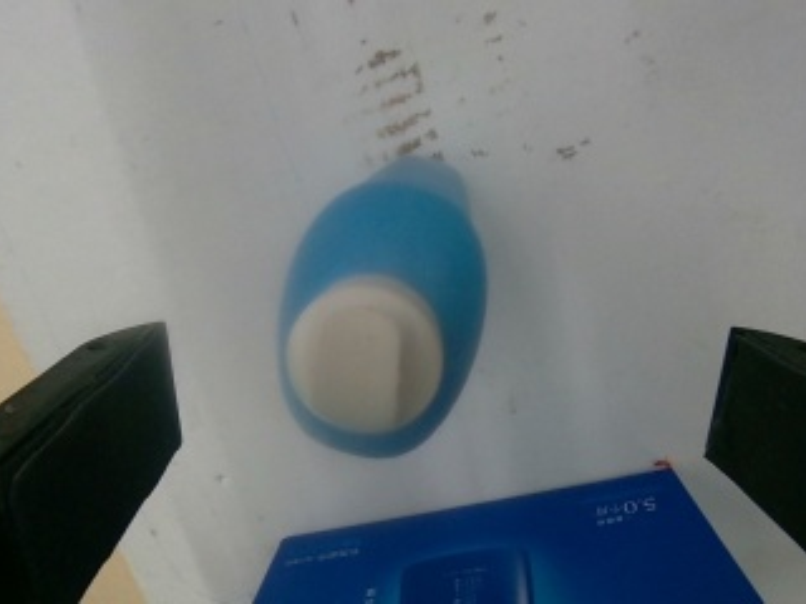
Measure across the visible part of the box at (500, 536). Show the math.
Physical size ≈ 23.0 cm
Endpoints: (306, 536), (714, 536)
Size in the image = 714 - 306 = 408 px
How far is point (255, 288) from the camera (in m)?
0.313
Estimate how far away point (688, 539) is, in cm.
26.1
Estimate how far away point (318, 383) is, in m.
0.110
